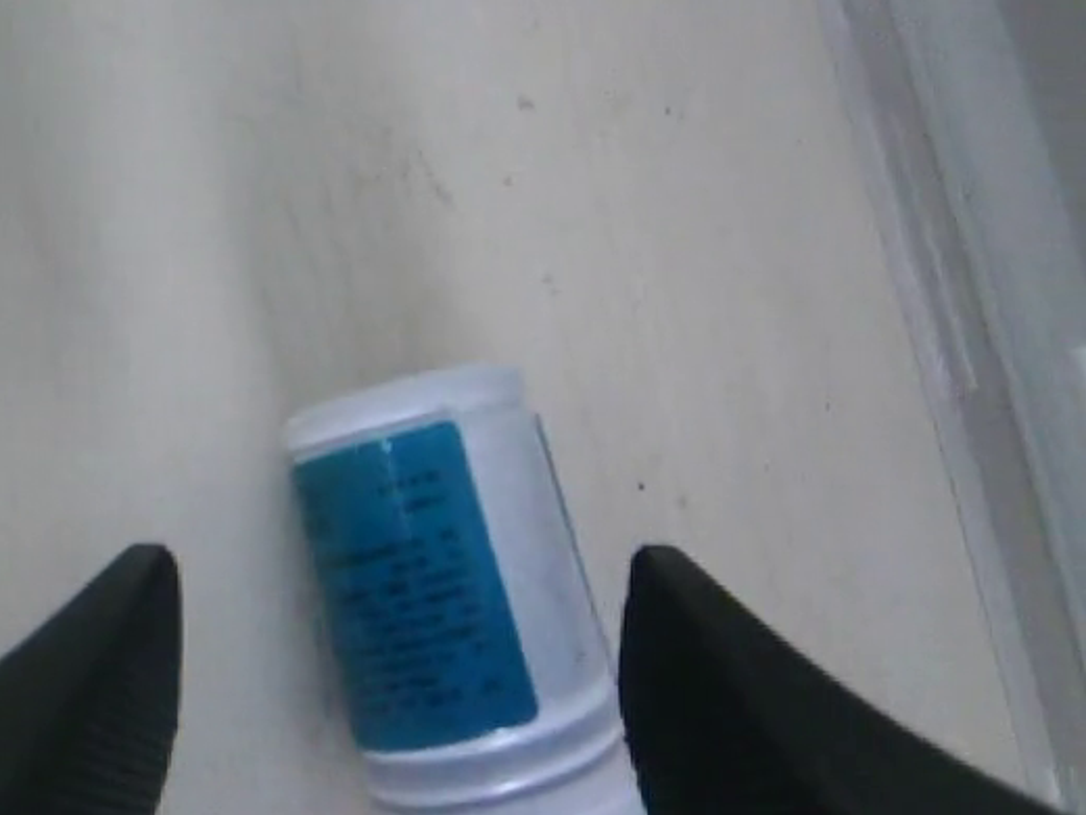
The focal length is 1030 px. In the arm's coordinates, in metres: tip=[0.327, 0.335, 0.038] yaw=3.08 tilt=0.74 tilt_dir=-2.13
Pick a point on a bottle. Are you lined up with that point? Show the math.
Bottle: at (443, 638)
Spot straight below the gripper: (374, 613)
Gap right in the picture ≈ 0.006 m
Gap up in the picture ≈ -0.003 m
Picture right, in the arm's axes = (cos(yaw), sin(yaw)) = (cos(3.08), sin(3.08)) = (-0.998, 0.062)
Picture up, in the arm's axes = (-sin(yaw), cos(yaw)) = (-0.062, -0.998)
Move = gap right × picture right + gap up × picture up = 0.006 × (-0.998, 0.062) + (-0.003) × (-0.062, -0.998) = (-0.006, 0.003) m
Goal = tip + move = (0.327, 0.335) + (-0.006, 0.003) = (0.321, 0.338) m
Length of the move = √((-0.006)² + 0.003²) = 0.007 m
Lined up (within 0.02 m)? 0.007 < 0.02, so yes
